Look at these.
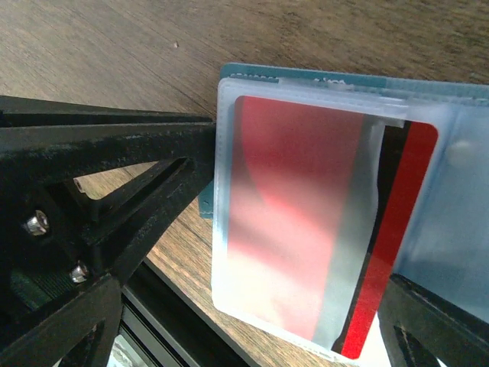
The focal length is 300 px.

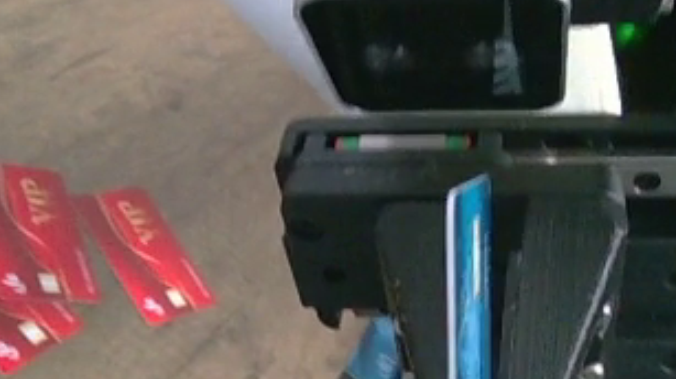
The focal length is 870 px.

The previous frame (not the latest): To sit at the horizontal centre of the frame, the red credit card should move left.
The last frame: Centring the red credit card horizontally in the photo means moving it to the right.
